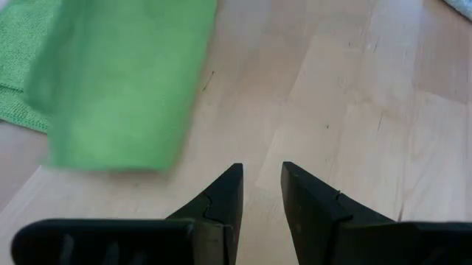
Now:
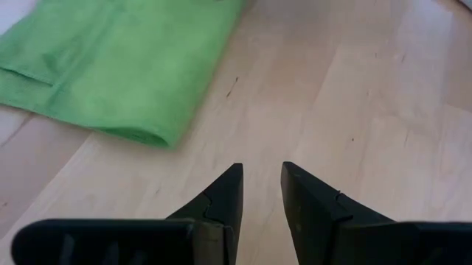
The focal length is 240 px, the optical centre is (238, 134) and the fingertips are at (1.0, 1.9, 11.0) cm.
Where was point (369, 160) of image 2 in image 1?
[344, 147]
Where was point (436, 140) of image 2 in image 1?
[407, 125]
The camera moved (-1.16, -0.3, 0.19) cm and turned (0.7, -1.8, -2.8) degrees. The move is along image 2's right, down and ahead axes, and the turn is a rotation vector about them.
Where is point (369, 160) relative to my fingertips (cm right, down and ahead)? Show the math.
Match in image 1: (344, 147)
Lens distortion: small
With the camera's turn undone = (344, 147) rotated by (-0.7, 1.8, 2.8) degrees = (352, 156)
Shift in x = 352 - 369 = -17 px
Pixels from centre = 352 - 238 = 114 px
Depth = (focal length × move right - pixels from centre × move ahead) / shift = (240 × (-1.16) - 114 × 0.19) / (-17) = (-278.4 - 21.66) / (-17) = -300.06 / (-17) = 17.7 cm
Right of the camera ≈ 9.9 cm
Down from the camera ≈ 1.9 cm
From the fingertips = (right, down, depth) - fingertips = (9.9, 1.9, 17.7) - (1.0, 1.9, 11.0) = (8.9, 0.0, 6.7) cm
Is that point where the fingertips would close? no
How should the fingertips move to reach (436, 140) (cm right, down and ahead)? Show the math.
Match in image 1: (407, 125)
Lens distortion: small
With the camera's turn undone = (407, 125) rotated by (-0.7, 1.8, 2.8) degrees = (419, 136)
Shift in x = 419 - 436 = -17 px
Pixels from centre = 419 - 238 = 181 px
Depth = (focal length × move right - pixels from centre × move ahead) / shift = (240 × (-1.16) - 181 × 0.19) / (-17) = (-278.4 - 34.39) / (-17) = -312.79 / (-17) = 18.4 cm
Right of the camera ≈ 15.4 cm
Down from the camera ≈ 0.4 cm
From the fingertips = (right, down, depth) - fingertips = (15.4, 0.4, 18.4) - (1.0, 1.9, 11.0) = (14.4, -1.5, 7.4) cm
Is that point where the fingertips would close? no
